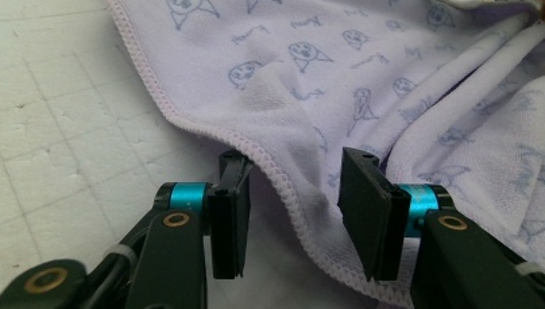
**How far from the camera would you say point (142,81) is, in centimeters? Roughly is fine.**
13

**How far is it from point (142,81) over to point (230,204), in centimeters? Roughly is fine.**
9

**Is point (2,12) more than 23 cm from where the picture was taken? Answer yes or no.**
No

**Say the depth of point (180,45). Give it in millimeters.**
149

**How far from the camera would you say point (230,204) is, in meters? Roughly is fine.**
0.07

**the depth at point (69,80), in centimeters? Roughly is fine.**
13

